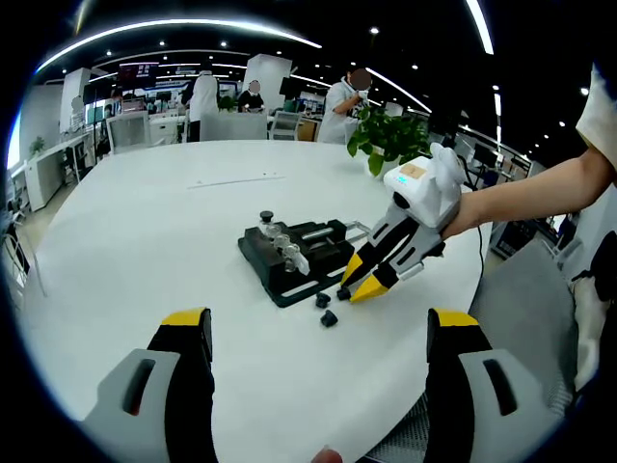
camera to the plant at x=386, y=140 distance pls
No need to be exact. 28 inches
Give me the depth of the point at x=325, y=383. No need to be exact. 6 inches
Is the point at x=249, y=279 out past 5 inches from the camera? Yes or no? yes
In three-dimensional space, how far apart are the point at x=329, y=233 and the plant at x=386, y=140? No need to be exact. 22 inches
